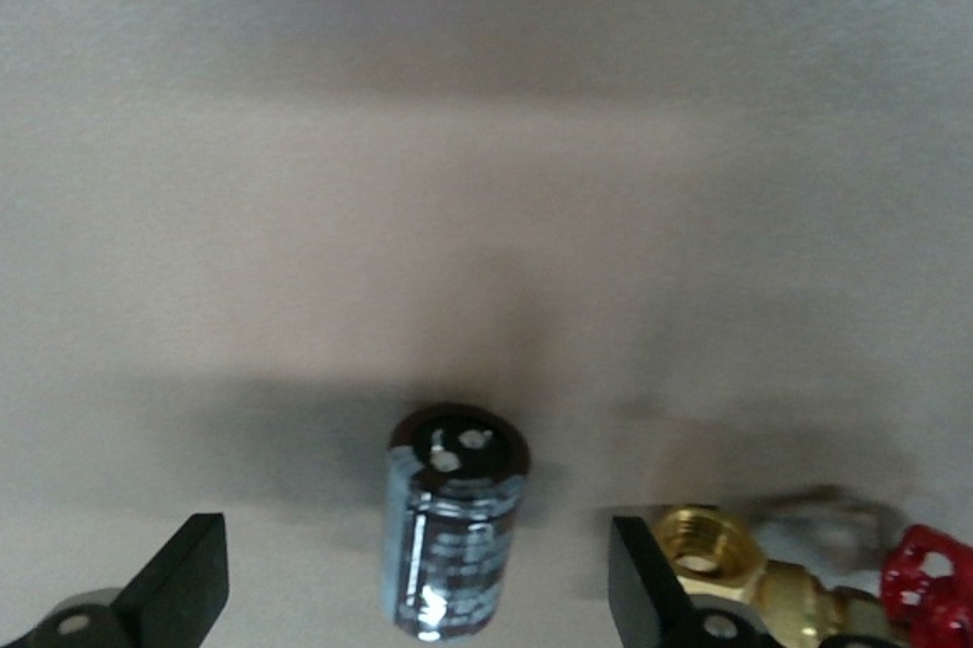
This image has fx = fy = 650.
Prompt: do i go right to grab the electrolytic capacitor at pixel (457, 521)? (Y/N)
Response: Y

Prompt: do i go right to grab the red handle at pixel (953, 610)? (Y/N)
Response: Y

Prompt: in my own camera frame should I move up or down so I'm pointing straight at the electrolytic capacitor at pixel (457, 521)
Response: up

Prompt: Along the viewing direction, how far away is the red handle at pixel (953, 610), in centimetres? Leave out the unit.
Response: 13.3

